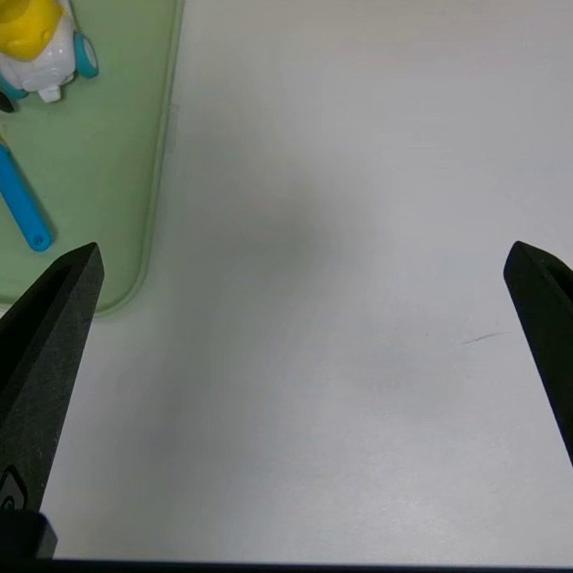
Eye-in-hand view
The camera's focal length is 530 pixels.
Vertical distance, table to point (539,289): 0.205 metres.
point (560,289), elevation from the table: 0.209 metres.
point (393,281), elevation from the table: 0.000 metres.
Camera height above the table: 0.310 metres.
